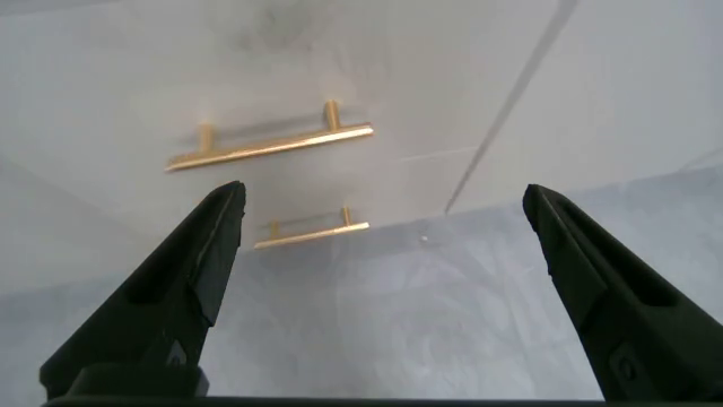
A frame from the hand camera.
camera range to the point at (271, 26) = 0.243 meters
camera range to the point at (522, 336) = 0.629 meters
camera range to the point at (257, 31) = 0.243 meters
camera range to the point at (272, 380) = 0.641 meters
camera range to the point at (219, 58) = 0.255 meters
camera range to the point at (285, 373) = 0.643 meters
